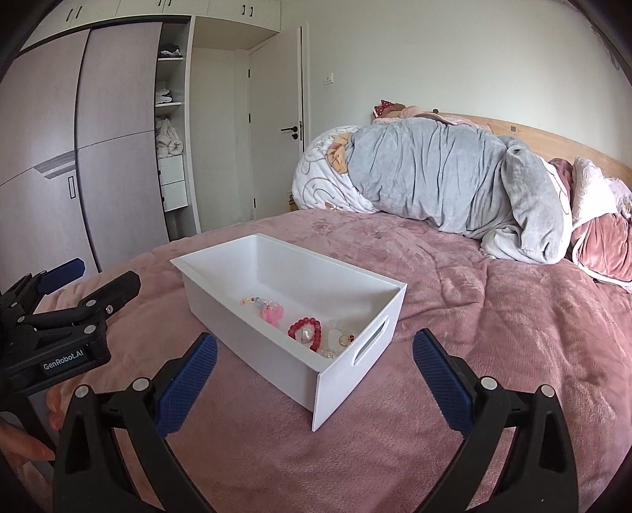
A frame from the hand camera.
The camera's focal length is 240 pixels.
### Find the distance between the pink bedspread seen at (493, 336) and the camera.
~283 millimetres

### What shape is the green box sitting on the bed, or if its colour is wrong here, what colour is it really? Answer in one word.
White

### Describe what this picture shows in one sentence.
Black grippers with blue pads are held over a bed with a pink cover, where an open box holds a few pieces of beaded jewellery, with rumpled bedding, a wardrobe and a door in the background.

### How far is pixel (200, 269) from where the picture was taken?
~365 millimetres

